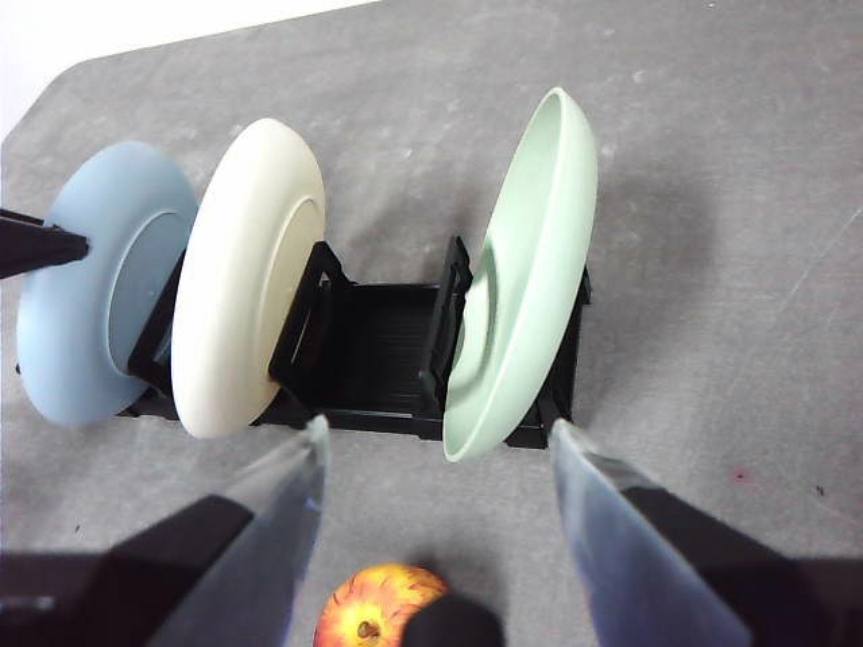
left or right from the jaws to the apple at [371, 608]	Left.
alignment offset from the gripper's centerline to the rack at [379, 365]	0.045 m left, 0.118 m down.
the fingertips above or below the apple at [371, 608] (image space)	Above.
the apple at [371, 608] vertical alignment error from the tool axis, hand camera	0.161 m down.
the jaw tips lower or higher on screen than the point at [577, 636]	Higher.
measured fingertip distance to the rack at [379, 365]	0.313 m.
